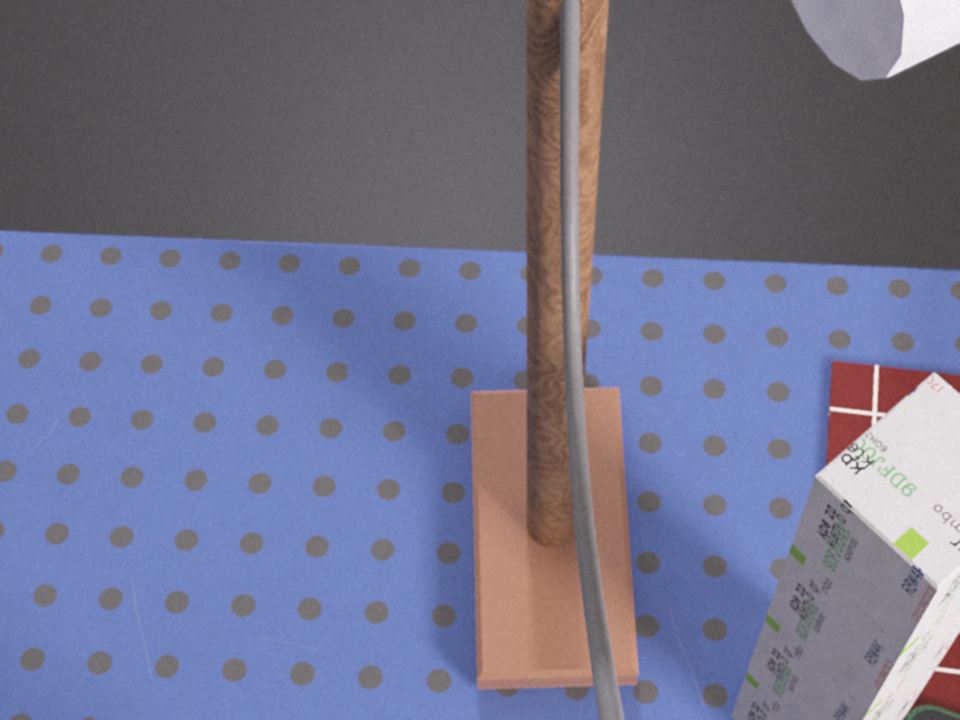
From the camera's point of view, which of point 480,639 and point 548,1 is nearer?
point 548,1

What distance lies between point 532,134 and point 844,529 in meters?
0.126

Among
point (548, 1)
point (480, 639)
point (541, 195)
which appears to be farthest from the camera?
point (480, 639)

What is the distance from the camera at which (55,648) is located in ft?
2.041

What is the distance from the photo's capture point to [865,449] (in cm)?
42.9

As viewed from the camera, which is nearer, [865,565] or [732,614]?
[865,565]

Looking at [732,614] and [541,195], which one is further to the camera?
[732,614]

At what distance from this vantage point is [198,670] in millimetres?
617

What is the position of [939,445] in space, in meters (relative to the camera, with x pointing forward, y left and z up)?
(0.429, -0.114, -0.021)

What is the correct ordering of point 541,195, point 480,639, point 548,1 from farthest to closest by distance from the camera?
point 480,639, point 541,195, point 548,1

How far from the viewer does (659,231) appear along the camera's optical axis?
5.904 feet

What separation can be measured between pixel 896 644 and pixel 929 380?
0.231 ft

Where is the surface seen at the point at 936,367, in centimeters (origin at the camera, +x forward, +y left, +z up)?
(66.8, -17.6, -0.3)

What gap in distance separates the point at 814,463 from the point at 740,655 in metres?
0.082

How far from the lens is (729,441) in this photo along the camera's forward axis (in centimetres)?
65.5

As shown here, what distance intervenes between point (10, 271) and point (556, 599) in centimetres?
26.3

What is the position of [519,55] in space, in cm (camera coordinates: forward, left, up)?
(191.5, -4.4, 33.7)

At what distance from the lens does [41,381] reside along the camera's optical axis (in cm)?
67.5

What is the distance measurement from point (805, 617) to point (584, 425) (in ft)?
0.431

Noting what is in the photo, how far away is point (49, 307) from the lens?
691 mm

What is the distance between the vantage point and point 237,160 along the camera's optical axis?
185.6cm

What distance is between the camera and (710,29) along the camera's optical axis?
192.6 centimetres

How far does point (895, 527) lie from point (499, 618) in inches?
8.54
